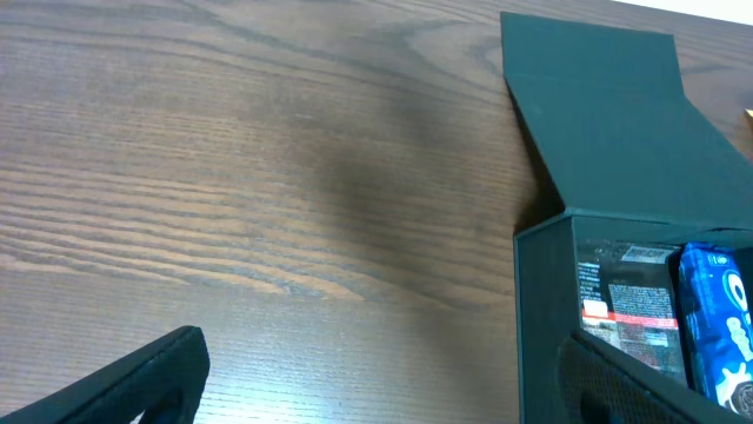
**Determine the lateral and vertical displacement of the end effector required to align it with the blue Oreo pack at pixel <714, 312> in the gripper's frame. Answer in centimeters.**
right 26.5 centimeters, then down 13.0 centimeters

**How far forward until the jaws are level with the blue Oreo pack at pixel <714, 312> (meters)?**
0.164 meters

